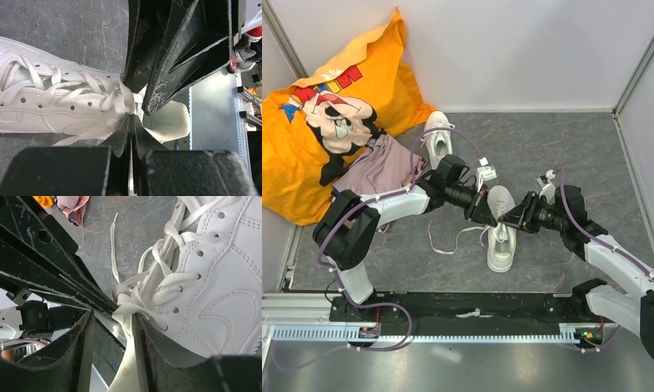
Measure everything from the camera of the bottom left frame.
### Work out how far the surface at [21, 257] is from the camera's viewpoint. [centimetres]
13.6 cm

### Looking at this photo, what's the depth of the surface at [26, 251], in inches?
5.6 in

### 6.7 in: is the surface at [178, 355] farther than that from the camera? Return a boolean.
false

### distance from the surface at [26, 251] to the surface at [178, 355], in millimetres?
120 mm

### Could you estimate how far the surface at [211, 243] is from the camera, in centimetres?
13.6 cm

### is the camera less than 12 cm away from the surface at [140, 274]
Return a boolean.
false

